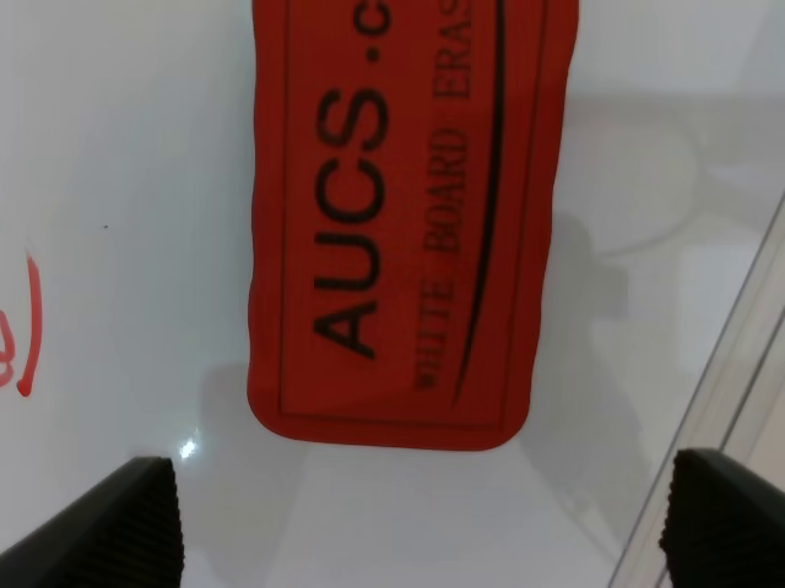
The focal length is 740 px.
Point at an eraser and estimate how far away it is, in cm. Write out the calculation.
Location: (405, 221)
Opposite edges: (252, 222), (550, 225)
Size in the image = √((550 - 252)² + (225 - 222)²) = 298 px
Actual size ≈ 5.5 cm
Depth = focal length · actual size / size in the image = 740 · 5.5 / 298 = 13.7 cm
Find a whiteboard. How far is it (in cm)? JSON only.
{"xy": [124, 184], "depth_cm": 16.1}
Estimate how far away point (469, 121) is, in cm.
13.3
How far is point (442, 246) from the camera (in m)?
0.139
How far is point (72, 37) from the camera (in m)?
0.153
